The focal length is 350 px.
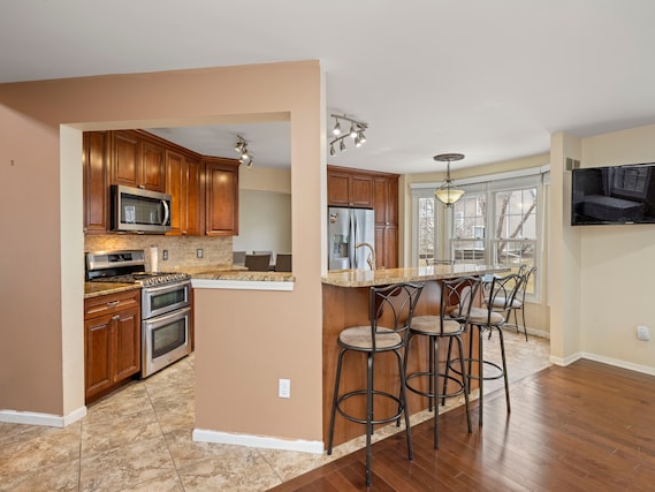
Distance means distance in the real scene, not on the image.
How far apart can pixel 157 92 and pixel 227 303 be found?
4.83ft

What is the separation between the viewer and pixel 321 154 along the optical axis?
218cm

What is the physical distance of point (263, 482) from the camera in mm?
1921

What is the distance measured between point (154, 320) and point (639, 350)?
4718mm

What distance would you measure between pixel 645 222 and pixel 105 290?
481 centimetres

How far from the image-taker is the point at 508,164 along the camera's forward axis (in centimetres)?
493

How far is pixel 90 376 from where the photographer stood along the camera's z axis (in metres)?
2.77

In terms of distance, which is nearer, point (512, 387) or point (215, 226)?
point (512, 387)

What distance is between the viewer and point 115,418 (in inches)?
104

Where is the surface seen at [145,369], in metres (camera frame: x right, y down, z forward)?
(-1.66, 1.13, 3.29)

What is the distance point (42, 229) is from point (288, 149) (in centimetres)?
248

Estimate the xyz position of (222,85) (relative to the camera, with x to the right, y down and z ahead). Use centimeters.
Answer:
(-67, -103, 230)

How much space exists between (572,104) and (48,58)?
12.4 ft

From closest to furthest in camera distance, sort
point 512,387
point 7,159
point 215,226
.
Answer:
1. point 7,159
2. point 512,387
3. point 215,226

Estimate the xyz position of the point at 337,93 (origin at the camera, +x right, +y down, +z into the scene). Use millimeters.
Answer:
(83, -1157, 2690)

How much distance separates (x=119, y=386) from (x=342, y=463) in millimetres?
2234

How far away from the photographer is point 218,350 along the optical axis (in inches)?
91.0

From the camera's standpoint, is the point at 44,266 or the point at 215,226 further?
the point at 215,226

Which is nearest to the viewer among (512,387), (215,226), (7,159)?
(7,159)

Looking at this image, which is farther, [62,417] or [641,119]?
[641,119]

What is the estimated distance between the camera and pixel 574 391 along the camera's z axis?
2975mm

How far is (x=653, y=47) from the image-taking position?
1985mm

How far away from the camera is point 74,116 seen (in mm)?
2506
